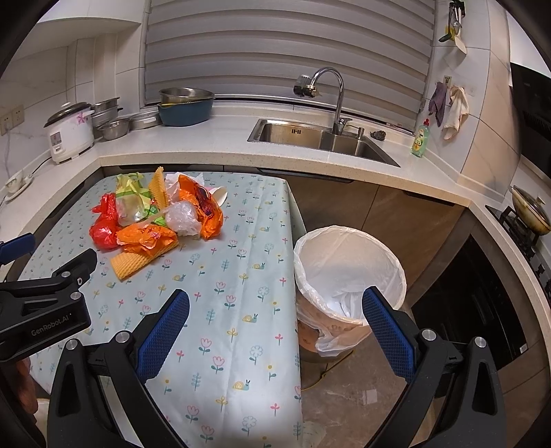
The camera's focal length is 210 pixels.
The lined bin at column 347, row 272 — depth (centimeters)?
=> approx. 54.8 cm
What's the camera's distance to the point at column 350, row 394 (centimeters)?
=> approx. 74.1 cm
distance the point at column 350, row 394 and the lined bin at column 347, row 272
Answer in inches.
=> approx. 27.4 in
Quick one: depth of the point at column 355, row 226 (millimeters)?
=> approx. 761 mm
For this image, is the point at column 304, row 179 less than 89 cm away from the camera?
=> yes
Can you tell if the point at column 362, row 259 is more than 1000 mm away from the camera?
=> no
